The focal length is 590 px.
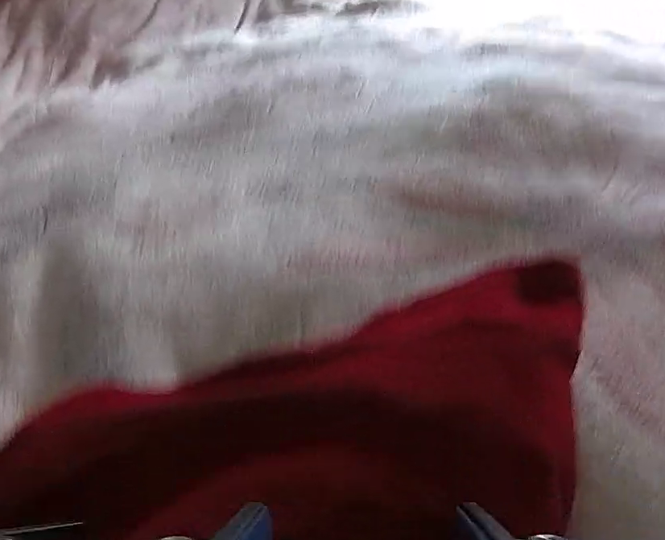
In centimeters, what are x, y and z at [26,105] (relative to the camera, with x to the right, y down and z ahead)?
(-39.3, -23.0, 69.4)

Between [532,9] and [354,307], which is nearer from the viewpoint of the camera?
[354,307]

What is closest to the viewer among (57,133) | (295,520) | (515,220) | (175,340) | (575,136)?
(295,520)

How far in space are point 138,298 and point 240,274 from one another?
0.056 m

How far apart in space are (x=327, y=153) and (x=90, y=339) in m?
0.224

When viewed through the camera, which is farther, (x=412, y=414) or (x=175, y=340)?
(x=175, y=340)

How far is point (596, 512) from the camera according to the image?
16.4 centimetres

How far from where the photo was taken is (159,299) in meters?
0.304

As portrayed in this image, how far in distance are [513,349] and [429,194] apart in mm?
177

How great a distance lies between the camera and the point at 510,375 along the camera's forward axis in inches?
7.64

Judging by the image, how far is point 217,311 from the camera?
0.951 feet

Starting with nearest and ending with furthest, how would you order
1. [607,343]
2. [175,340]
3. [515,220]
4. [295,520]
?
[295,520]
[607,343]
[175,340]
[515,220]

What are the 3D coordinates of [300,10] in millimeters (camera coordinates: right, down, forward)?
(-61, -491, 1058)

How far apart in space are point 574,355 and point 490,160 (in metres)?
0.219

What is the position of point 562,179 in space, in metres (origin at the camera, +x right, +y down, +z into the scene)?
(0.145, -0.062, 0.365)

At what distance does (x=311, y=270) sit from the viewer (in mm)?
309

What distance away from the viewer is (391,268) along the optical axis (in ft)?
0.982

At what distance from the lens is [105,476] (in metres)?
0.163

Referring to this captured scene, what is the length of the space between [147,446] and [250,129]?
1.221ft

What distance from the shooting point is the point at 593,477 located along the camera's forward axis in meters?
0.174

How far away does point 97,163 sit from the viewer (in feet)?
1.572

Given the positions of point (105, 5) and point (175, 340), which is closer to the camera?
point (175, 340)

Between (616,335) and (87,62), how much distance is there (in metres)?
0.832
